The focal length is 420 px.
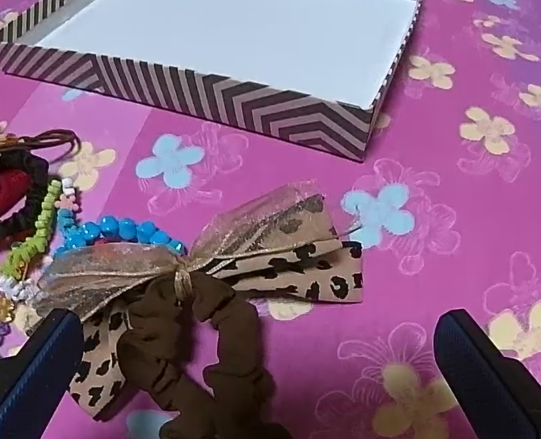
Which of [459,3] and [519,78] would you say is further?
[459,3]

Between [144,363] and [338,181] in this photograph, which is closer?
[144,363]

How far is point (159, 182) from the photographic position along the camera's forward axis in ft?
0.719

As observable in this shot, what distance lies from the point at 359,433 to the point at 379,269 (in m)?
0.073

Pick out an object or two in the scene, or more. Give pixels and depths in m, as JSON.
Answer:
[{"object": "brown scrunchie", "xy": [229, 391], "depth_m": 0.137}, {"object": "striped box", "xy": [182, 94], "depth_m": 0.232}, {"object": "leopard bow", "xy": [290, 256], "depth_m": 0.152}]

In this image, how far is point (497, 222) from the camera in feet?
0.631

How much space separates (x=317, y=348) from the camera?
0.163 m

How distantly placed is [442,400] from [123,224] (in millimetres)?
161

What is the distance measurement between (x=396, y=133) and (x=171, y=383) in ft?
0.590

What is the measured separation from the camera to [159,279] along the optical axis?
0.146 metres

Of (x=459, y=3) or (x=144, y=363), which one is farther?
(x=459, y=3)

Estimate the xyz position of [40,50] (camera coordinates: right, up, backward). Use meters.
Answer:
(-0.169, 0.122, -0.254)

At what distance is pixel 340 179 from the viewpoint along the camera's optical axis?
0.214 metres

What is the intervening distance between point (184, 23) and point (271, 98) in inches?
6.76

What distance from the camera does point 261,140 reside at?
0.234 meters

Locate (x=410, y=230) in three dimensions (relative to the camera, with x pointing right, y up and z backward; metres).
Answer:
(0.067, -0.006, -0.193)

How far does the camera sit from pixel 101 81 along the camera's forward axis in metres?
0.254

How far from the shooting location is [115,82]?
9.83 inches
